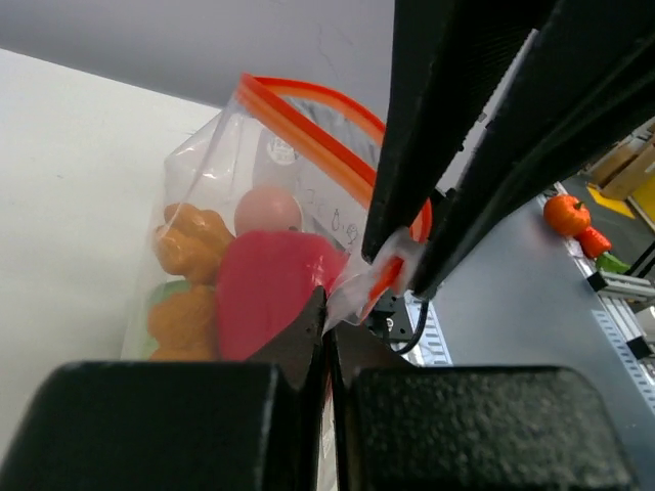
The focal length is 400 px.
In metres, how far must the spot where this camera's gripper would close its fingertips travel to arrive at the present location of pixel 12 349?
0.263

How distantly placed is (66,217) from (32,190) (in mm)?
40

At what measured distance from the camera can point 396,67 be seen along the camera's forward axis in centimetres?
7.9

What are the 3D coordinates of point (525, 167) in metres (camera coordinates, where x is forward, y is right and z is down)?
(0.078, 0.038, -0.016)

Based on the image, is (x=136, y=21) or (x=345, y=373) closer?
(x=345, y=373)

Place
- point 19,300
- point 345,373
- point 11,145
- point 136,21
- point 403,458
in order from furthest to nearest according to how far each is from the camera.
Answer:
point 136,21 → point 11,145 → point 19,300 → point 345,373 → point 403,458

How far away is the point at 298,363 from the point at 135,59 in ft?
1.947

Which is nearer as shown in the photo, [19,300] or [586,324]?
[19,300]

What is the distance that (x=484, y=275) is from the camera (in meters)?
0.571

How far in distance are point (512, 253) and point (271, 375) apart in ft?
2.196

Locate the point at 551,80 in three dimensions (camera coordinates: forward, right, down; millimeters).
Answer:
(64, 36, -27)

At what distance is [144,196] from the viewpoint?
0.408m

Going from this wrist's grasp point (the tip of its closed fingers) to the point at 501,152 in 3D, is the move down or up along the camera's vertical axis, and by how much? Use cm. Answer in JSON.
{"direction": "up", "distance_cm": 3.6}

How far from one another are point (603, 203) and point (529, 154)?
12.179 feet

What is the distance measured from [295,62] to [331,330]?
0.563m

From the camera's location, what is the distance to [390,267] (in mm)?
101

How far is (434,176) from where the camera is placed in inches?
3.67

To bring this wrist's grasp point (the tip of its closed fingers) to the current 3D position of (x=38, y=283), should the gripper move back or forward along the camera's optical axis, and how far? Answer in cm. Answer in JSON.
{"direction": "forward", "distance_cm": 16.3}

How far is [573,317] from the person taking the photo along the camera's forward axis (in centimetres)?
60.2

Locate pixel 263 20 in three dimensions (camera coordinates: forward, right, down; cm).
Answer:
(52.7, -9.0, -30.3)

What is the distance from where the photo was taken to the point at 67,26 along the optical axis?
19.42 inches

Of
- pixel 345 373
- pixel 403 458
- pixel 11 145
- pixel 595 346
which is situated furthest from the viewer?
pixel 595 346

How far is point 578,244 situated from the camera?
751 mm

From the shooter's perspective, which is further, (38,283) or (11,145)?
(11,145)

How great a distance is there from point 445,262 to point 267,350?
0.045 meters

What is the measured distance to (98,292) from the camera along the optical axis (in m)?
0.328

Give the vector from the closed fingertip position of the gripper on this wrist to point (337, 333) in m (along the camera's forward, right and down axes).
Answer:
(-0.051, 0.003, 0.003)
